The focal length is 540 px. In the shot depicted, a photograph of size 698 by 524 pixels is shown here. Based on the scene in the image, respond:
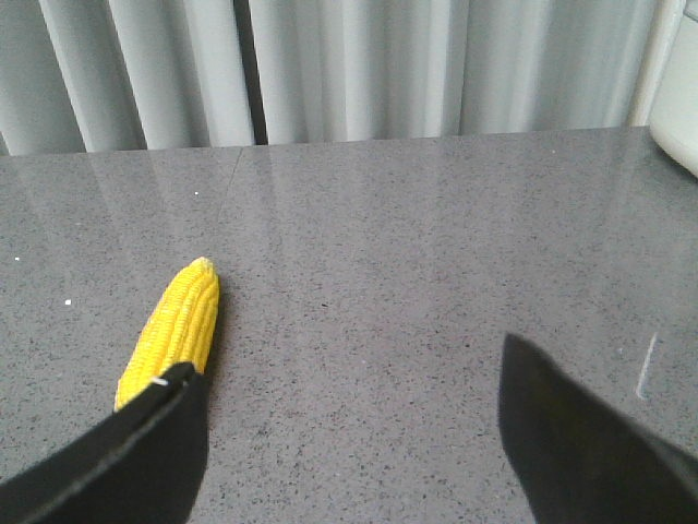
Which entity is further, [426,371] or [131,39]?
[131,39]

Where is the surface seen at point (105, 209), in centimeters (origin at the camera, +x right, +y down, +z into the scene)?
(-27.9, -4.7, 62.8)

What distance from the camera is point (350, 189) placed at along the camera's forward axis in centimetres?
64.2

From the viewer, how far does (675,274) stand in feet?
1.573

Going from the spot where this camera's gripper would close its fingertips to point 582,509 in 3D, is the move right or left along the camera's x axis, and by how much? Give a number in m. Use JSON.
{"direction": "right", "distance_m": 0.033}

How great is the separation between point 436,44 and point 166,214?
40.0cm

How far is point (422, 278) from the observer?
49.2 cm

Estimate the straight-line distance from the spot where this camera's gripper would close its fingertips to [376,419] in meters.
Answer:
0.263

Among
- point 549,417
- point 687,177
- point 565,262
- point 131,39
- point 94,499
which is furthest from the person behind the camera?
point 131,39

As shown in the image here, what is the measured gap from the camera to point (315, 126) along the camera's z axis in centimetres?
77.8

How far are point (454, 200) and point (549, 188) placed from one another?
11.2 centimetres

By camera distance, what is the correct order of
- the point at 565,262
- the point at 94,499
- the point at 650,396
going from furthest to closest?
1. the point at 565,262
2. the point at 650,396
3. the point at 94,499

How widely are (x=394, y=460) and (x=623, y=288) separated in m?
0.264

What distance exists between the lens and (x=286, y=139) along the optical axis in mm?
777

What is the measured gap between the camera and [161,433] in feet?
0.300

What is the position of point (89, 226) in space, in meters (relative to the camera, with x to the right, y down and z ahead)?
(-0.282, -0.025, 0.596)

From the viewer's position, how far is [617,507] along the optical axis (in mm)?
71

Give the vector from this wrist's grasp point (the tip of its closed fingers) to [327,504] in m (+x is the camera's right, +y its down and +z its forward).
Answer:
(-0.013, 0.118, 0.201)

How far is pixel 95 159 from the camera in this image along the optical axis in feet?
2.439

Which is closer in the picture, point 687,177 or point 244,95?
point 687,177

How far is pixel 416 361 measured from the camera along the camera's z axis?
40.7cm

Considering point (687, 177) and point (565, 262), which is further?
point (687, 177)

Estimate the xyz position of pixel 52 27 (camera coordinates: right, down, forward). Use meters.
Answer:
(-0.362, -0.274, 0.670)

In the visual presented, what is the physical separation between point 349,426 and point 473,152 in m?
0.457

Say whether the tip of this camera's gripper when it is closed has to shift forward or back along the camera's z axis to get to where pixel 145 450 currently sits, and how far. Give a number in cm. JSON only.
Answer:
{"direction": "back", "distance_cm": 3.1}

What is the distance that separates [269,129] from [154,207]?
8.67 inches

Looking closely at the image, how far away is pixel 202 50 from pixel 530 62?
430 millimetres
